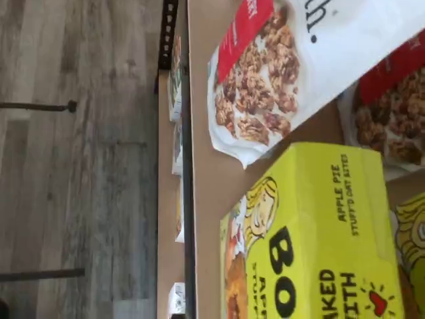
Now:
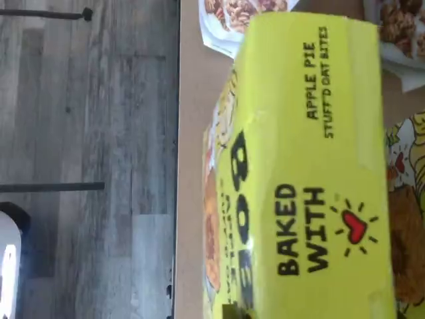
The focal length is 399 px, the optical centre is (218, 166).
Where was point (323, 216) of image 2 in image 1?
[355, 295]
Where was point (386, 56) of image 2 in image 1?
hidden
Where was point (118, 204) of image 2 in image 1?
[99, 290]
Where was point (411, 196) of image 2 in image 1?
[401, 274]
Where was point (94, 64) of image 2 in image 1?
[77, 151]
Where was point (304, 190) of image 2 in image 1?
[340, 275]
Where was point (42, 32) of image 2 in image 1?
[27, 123]
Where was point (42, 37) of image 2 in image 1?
[27, 127]
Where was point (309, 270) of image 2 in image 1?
out of view
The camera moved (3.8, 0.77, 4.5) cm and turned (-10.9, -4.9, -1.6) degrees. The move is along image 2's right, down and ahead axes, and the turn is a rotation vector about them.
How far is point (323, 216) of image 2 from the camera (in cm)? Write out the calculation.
In image 1: (355, 295)
Lens distortion: small
Without the rotation = (355, 295) rotated by (10.9, 4.9, 1.6) degrees = (385, 222)
Disparity in x = 385 - 323 = 62 px
Pixels from centre = 385 - 218 = 167 px
Depth = (focal length * move right - pixels from centre * move ahead) / disparity = (399 * 3.8 - 167 * 4.5) / 62 = (1516.2 - 751.5) / 62 = 764.7 / 62 = 12.3 cm
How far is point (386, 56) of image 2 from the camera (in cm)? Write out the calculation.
In image 1: hidden, so can't triangulate
Depth: about 30.2 cm
